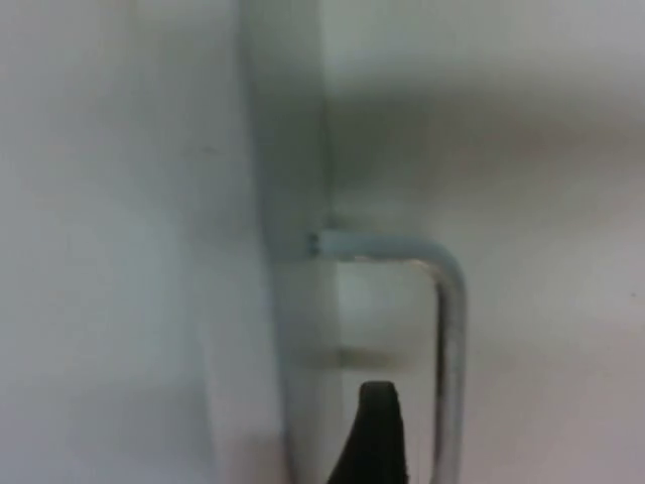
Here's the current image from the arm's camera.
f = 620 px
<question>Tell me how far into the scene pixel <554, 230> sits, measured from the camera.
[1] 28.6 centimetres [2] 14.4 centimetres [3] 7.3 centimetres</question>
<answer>[2]</answer>
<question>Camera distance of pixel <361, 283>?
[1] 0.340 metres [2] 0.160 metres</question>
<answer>[2]</answer>
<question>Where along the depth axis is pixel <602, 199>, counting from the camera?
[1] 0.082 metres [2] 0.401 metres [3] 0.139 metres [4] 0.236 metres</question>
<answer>[3]</answer>
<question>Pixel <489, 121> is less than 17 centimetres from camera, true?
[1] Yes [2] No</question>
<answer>[1]</answer>
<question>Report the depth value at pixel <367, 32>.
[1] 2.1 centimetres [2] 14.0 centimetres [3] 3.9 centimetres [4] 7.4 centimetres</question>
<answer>[2]</answer>
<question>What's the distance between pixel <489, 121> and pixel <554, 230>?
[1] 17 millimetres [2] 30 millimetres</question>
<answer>[2]</answer>
